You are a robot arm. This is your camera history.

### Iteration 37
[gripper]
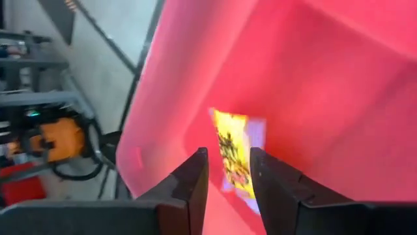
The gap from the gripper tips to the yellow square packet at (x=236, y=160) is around 4.4 cm.

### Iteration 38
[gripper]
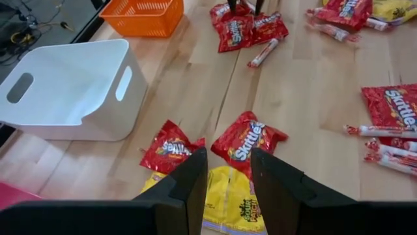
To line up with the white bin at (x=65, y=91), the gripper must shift left.
